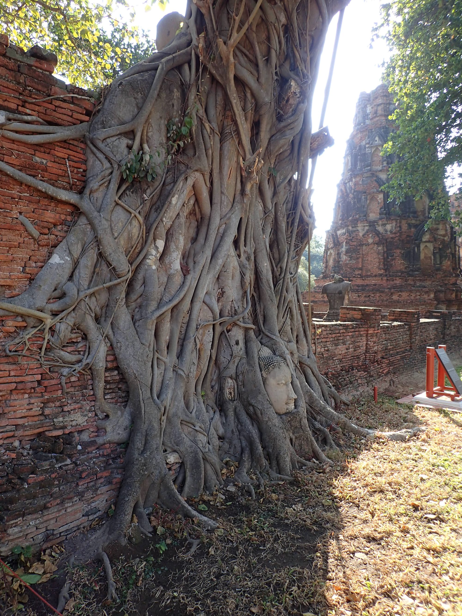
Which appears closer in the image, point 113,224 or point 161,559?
point 161,559

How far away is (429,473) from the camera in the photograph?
12.1 ft

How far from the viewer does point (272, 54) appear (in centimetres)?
438

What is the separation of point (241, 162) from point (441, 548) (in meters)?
3.81

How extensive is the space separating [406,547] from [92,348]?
8.80ft

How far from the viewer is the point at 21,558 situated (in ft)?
8.00

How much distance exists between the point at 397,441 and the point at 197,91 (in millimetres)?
4456

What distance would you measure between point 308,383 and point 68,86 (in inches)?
161

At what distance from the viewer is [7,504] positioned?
2.47 metres

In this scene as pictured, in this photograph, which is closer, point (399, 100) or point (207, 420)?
point (207, 420)

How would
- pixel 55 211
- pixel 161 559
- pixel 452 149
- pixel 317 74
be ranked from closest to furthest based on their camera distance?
pixel 161 559 < pixel 55 211 < pixel 317 74 < pixel 452 149

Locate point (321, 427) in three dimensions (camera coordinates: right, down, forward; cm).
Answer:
(104, 138, 449)

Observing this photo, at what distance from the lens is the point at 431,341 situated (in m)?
11.3

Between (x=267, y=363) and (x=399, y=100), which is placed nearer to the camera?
(x=267, y=363)

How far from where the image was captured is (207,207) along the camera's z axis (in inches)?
158

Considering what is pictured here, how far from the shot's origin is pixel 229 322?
4113mm

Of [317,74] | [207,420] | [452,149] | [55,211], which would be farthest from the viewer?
[452,149]

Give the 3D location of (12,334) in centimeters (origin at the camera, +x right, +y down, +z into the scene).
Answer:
(-156, 19, 278)

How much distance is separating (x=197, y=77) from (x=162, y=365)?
2.87 metres

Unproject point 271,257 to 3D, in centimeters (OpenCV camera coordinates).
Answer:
(51, -64, 489)

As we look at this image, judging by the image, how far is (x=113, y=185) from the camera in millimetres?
3303

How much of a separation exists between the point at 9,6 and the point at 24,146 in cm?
468

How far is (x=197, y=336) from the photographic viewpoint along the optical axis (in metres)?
3.81
